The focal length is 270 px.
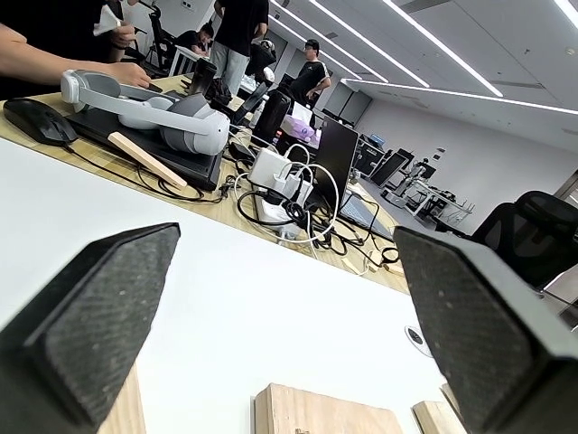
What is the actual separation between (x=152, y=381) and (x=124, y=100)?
17.31 inches

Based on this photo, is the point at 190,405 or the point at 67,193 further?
the point at 67,193

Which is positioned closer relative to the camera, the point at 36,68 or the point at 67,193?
the point at 67,193

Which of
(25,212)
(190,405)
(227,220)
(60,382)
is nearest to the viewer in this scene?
(60,382)

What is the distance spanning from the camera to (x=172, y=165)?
486 millimetres

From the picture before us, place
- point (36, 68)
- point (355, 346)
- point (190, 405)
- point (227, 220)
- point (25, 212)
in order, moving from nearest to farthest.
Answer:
point (190, 405) → point (25, 212) → point (355, 346) → point (227, 220) → point (36, 68)

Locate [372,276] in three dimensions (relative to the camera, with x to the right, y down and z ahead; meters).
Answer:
(0.182, 0.112, 0.583)

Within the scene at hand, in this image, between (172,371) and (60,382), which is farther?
(172,371)

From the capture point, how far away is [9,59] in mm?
566

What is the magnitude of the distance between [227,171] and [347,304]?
0.425 meters

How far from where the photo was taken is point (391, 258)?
745 mm

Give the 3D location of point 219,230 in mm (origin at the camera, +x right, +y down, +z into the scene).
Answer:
(-103, 10, 416)

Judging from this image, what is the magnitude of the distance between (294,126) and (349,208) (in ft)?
1.414

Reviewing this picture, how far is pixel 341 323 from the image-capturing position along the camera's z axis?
37.8cm

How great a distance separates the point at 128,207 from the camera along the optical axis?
0.354 metres

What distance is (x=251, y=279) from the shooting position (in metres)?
0.357

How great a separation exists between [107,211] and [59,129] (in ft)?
0.569

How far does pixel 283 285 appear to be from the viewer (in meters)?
0.382

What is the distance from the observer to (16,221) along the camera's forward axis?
0.836ft

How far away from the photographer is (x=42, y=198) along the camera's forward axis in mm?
295

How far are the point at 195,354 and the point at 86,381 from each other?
20.3 cm

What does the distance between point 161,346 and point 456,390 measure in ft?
0.739

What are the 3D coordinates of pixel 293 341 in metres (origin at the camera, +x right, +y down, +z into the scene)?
(0.008, 0.132, 0.306)
